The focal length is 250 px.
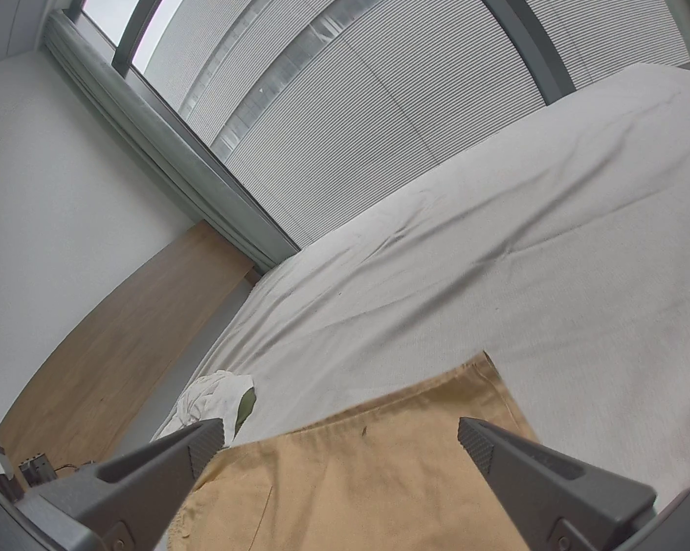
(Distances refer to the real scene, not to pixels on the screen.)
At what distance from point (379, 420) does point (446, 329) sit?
0.409 feet

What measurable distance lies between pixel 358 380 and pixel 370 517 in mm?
165

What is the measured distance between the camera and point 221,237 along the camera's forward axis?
1.318 m

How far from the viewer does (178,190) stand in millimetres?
1151

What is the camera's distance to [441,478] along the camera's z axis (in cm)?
14.9

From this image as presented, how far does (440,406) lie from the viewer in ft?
0.659

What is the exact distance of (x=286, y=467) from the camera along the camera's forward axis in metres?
0.236

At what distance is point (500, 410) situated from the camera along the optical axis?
16.3cm

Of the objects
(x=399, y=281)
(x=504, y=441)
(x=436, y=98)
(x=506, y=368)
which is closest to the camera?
(x=504, y=441)

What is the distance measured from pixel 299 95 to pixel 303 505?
125.4 cm

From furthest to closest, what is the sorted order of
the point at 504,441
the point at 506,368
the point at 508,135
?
1. the point at 508,135
2. the point at 506,368
3. the point at 504,441

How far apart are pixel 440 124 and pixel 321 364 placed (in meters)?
0.973

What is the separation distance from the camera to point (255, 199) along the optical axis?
1.283 m

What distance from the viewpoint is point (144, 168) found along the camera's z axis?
114.1cm

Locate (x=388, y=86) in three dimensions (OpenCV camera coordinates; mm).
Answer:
(169, -733, 851)

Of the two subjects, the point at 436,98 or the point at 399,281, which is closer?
the point at 399,281

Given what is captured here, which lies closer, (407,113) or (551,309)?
(551,309)

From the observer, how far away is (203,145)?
115.5 centimetres

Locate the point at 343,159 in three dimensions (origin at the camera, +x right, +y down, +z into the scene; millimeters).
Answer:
(-7, -509, 1063)

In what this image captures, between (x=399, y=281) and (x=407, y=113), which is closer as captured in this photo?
(x=399, y=281)

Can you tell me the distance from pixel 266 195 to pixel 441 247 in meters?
1.085

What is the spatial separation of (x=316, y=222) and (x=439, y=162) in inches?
25.34

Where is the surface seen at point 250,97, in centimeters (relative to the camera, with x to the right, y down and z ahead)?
(-42.5, -81.8, 98.8)
